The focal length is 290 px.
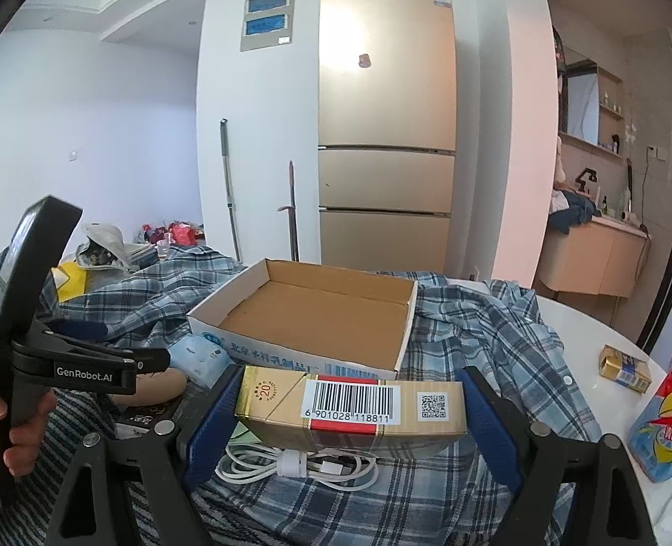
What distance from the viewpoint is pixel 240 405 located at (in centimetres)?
9.7

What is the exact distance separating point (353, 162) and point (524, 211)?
76.2 centimetres

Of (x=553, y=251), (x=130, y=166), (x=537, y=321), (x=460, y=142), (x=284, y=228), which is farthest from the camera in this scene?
(x=130, y=166)

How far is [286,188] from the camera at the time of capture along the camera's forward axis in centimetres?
163.5

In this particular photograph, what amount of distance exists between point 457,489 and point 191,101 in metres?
3.930

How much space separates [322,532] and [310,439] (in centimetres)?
10.9

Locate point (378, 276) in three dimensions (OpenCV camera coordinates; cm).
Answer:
(5.9, 0.5, 40.1)

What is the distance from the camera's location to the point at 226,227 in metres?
1.802

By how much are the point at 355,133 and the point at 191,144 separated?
292.1cm

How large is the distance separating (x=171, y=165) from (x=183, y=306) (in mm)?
3214

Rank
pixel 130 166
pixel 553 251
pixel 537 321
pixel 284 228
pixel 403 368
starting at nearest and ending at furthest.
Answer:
pixel 403 368, pixel 537 321, pixel 553 251, pixel 284 228, pixel 130 166

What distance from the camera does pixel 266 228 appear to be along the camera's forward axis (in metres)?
1.757

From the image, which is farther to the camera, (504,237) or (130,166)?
(130,166)

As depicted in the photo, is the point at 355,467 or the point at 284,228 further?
the point at 284,228

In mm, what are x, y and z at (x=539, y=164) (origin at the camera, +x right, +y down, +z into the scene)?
(855, -481, 945)

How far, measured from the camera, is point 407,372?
280mm

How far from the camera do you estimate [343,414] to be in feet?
0.304

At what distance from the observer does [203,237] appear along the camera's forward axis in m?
3.245

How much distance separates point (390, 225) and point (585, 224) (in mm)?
951

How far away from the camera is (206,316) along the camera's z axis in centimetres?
33.0

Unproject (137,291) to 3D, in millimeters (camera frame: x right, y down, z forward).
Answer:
(-309, 23, 373)

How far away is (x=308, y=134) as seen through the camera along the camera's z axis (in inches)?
58.63

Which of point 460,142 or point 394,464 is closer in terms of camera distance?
point 394,464
